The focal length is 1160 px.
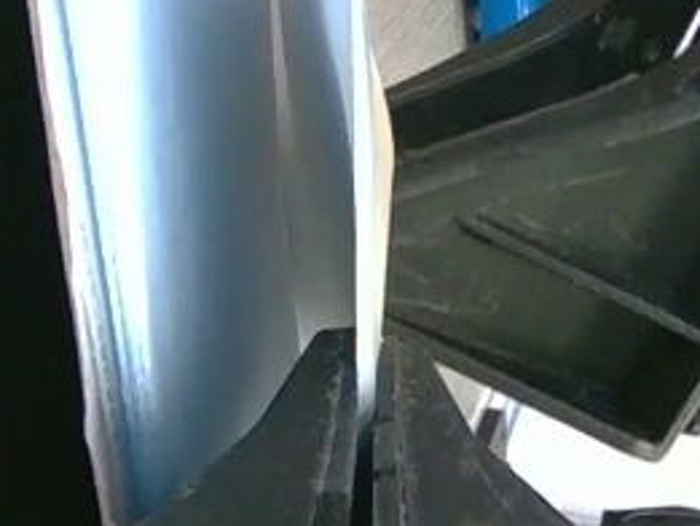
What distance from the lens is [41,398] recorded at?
0.397 feet

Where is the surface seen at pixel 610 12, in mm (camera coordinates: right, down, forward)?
(51, -49, 223)

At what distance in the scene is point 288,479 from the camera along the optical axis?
0.311ft

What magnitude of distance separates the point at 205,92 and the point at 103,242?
0.023m

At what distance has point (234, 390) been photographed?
137mm

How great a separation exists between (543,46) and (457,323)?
61mm

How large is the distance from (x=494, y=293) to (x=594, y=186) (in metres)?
0.024

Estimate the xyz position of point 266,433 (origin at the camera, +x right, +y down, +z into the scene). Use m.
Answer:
(-0.007, 0.015, 0.106)

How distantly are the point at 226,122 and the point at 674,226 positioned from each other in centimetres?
9.1

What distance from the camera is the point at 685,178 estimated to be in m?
0.189

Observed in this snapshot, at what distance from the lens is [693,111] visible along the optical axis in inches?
7.12

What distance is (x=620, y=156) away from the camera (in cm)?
18.6

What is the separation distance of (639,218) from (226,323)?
0.085 m

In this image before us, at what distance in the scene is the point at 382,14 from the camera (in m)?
0.409

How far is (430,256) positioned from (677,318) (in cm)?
4.3

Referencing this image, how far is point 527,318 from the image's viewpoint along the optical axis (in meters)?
0.196

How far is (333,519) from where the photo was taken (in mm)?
88

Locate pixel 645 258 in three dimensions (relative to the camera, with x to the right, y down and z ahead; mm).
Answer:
(49, -1, 193)
